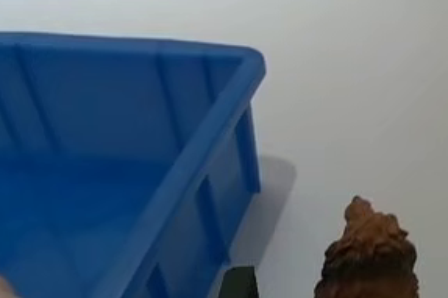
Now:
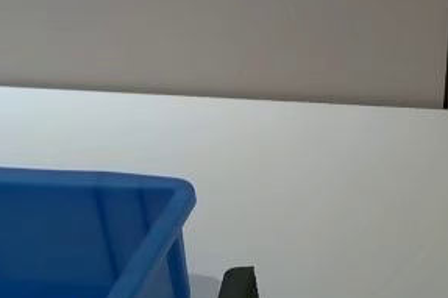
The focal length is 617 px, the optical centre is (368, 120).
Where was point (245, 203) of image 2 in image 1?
[315, 86]
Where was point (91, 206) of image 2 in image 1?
[153, 75]
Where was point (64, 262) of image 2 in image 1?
[128, 137]
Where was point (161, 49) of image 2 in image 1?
out of view
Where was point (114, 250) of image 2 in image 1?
[179, 125]
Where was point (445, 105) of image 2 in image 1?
out of view
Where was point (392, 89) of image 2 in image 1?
out of view
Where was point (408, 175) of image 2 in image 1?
out of view
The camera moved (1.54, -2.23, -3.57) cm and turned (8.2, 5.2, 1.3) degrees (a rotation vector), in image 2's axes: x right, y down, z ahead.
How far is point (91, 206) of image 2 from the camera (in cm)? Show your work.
Match in image 1: (153, 75)
Lens distortion: small
Without the rotation = (153, 75) rotated by (-8.2, -5.2, -1.3) degrees = (88, 169)
Parallax in y = 169 - 206 = -37 px
Pixels from centre = 169 - 120 = 49 px
Depth = (focal length * move down - pixels from centre * move ahead) / parallax = (617 * (-2.23) - 49 * (-3.57)) / (-37) = (-1375.91 - (-174.93)) / (-37) = -1200.98 / (-37) = 32.5 cm
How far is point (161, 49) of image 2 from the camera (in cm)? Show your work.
Match in image 1: out of view, so can't triangulate
Depth by eye ~ 57.2 cm
